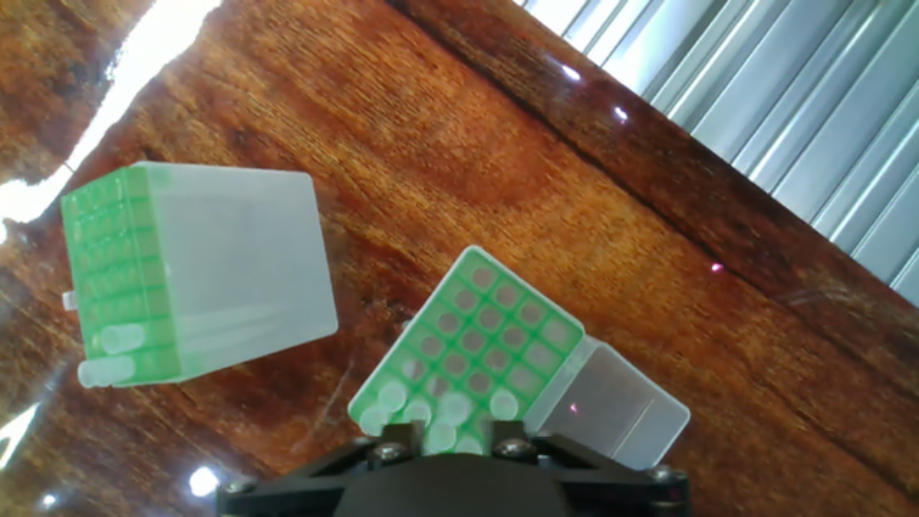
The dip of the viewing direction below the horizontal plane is 89 deg.
